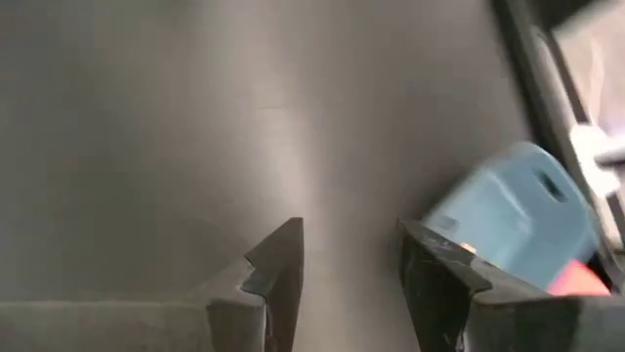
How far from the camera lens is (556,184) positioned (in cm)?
30.2

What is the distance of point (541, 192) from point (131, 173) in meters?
0.379

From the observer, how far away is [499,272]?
0.067 meters

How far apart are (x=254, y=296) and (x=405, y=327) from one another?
270 mm

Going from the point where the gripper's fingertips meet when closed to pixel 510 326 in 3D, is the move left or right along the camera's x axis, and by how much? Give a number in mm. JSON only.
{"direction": "right", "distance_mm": 21}

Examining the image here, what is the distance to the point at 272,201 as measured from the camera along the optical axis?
0.276 meters

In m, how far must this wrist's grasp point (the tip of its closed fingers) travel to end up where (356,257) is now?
0.187

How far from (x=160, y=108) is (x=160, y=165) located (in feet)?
0.162

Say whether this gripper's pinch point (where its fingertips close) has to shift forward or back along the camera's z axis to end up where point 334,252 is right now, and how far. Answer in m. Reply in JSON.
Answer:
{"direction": "forward", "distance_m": 0.173}

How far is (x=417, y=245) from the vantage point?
8.6 cm

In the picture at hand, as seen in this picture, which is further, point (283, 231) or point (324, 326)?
point (324, 326)

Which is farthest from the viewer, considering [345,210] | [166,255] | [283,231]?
[345,210]

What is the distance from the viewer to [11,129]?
0.237m

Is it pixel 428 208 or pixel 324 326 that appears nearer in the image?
pixel 324 326

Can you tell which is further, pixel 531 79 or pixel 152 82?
pixel 531 79

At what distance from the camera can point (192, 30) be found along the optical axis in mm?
283

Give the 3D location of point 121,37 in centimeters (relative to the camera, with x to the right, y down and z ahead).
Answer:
(-16.6, -11.9, 26.7)

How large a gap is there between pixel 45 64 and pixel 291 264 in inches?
11.31

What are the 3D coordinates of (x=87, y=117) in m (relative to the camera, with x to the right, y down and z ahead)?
(-0.183, -0.048, 0.250)

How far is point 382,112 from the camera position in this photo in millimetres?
318

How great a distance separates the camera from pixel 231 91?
0.282m

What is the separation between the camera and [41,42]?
0.251 metres

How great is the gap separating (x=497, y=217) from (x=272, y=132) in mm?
243

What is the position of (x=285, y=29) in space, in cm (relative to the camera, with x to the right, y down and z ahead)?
(-3.0, -14.3, 30.6)

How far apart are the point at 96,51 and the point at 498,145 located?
1.311ft

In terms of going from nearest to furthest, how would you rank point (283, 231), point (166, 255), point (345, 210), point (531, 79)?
point (283, 231)
point (166, 255)
point (345, 210)
point (531, 79)

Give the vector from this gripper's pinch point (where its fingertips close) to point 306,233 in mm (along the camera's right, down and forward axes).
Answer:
(-20, 29, 169)
